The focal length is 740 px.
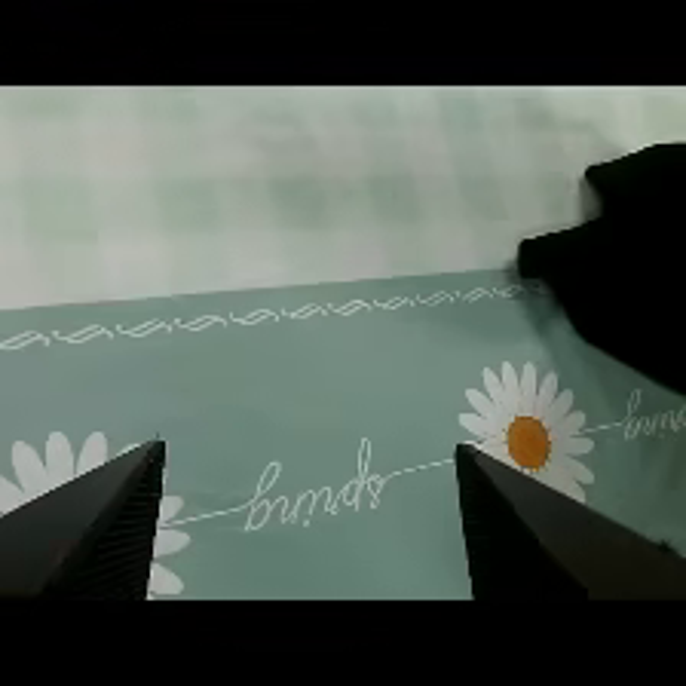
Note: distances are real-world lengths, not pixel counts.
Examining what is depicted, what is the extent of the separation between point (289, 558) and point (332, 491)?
0.159 feet

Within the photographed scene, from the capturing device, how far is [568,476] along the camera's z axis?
1.734 feet

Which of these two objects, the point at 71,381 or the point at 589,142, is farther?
the point at 589,142

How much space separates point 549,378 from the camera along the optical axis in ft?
1.78

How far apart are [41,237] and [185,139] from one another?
4.47 inches

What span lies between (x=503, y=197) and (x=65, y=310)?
33.7 cm

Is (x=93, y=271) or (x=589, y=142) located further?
(x=589, y=142)

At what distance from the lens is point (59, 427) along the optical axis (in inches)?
15.50

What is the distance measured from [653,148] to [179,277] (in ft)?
1.33

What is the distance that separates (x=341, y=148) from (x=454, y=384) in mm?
183

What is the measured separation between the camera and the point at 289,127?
1.650ft

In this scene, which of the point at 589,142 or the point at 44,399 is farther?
the point at 589,142

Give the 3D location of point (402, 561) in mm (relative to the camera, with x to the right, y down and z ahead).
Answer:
(51, 128, 456)

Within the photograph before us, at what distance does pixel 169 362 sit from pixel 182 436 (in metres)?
0.04

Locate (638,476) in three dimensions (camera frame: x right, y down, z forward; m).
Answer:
(0.241, 0.092, 0.557)

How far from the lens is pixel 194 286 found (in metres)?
0.45

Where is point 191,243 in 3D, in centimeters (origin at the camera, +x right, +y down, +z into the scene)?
(-7.9, -6.9, 45.2)

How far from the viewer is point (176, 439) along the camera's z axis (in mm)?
417

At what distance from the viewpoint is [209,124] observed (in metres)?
0.48

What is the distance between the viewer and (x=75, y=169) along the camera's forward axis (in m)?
0.43

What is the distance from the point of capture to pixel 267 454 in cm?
43.7
